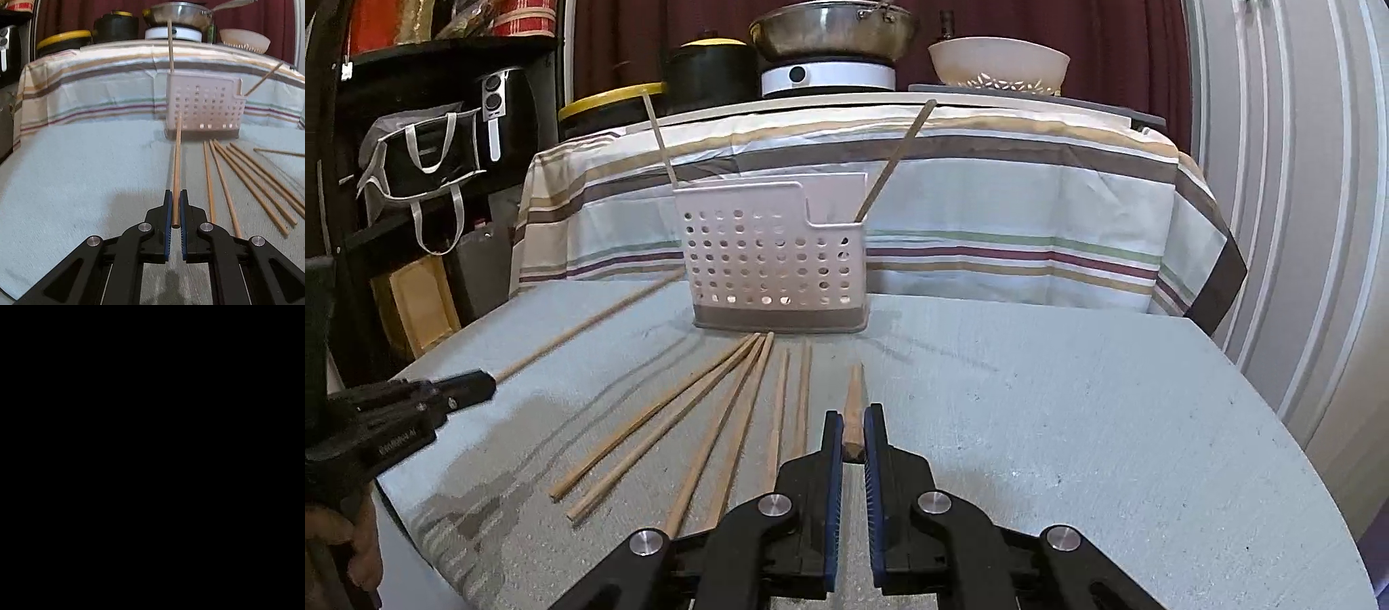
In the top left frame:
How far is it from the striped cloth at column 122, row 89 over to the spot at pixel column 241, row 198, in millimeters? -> 477 millimeters
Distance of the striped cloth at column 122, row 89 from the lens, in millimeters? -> 518 millimeters
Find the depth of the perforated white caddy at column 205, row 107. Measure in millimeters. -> 326 millimeters
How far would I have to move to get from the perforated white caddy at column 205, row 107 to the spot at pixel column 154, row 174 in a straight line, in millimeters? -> 180 millimeters
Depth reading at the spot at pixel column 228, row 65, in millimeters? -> 447 millimeters
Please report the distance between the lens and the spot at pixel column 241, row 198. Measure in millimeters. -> 206 millimeters
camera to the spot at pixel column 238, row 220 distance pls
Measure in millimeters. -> 175 millimeters
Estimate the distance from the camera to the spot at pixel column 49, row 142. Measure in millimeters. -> 374 millimeters
